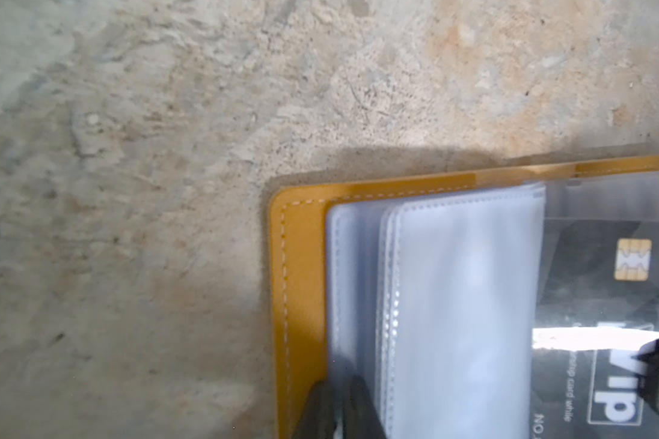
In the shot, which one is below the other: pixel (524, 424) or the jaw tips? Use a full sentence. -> In the shot, pixel (524, 424) is below the jaw tips.
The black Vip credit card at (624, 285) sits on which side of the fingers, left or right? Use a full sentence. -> In this image, the black Vip credit card at (624, 285) sits on the gripper's right.
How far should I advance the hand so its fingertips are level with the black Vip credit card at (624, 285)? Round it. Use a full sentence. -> In the pointing direction, the distance still to close between the jaws and the black Vip credit card at (624, 285) is 1 inch.
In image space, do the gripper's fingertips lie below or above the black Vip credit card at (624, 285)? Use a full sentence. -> In the photo, the gripper's fingertips are below the black Vip credit card at (624, 285).
